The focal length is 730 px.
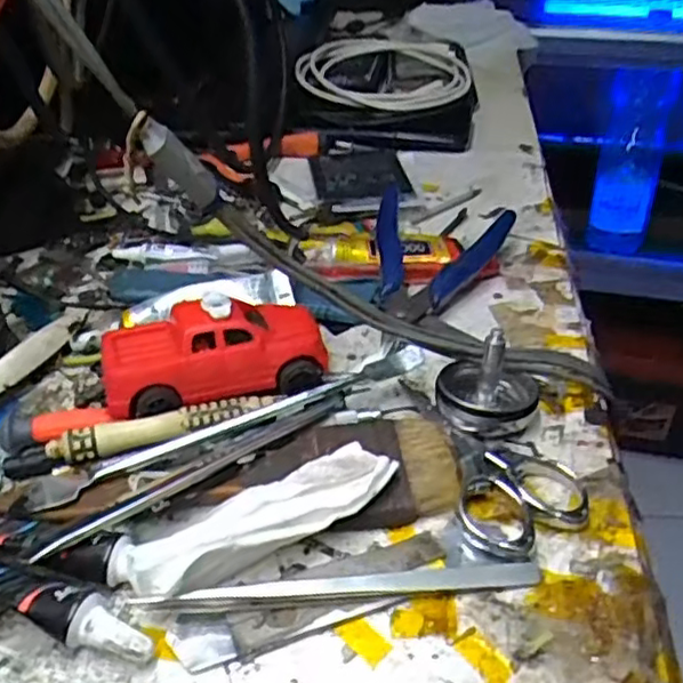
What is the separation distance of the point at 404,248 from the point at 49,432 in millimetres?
206

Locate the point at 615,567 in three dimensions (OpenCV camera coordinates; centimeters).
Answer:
(9.2, 7.6, 24.6)

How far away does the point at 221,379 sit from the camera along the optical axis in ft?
1.003

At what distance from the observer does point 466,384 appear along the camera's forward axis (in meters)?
0.316

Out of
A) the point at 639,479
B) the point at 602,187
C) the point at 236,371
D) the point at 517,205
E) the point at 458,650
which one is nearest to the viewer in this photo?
the point at 458,650

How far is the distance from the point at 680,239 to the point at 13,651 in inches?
45.15

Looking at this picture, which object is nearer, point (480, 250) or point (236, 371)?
point (236, 371)

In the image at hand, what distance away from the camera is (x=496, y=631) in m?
0.231

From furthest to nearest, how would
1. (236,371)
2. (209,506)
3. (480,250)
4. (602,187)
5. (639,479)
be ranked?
1. (639,479)
2. (602,187)
3. (480,250)
4. (236,371)
5. (209,506)

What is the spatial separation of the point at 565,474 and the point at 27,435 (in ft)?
0.704

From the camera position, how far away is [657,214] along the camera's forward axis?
114.4 cm

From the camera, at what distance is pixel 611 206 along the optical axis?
3.426 feet

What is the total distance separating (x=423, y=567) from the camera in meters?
0.246

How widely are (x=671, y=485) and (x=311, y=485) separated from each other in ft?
4.223

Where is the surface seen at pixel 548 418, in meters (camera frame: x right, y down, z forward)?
(0.087, 0.032, 0.306)

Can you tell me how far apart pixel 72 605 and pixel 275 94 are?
430 millimetres

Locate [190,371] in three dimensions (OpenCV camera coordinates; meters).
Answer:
(-0.062, 0.012, 0.301)

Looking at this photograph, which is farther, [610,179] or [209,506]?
[610,179]

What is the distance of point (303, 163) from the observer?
0.525 meters

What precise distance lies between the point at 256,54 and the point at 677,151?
795 millimetres

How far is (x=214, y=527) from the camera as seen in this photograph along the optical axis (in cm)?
23.5

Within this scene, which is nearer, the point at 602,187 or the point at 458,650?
the point at 458,650

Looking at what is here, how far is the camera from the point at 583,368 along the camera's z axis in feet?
1.048
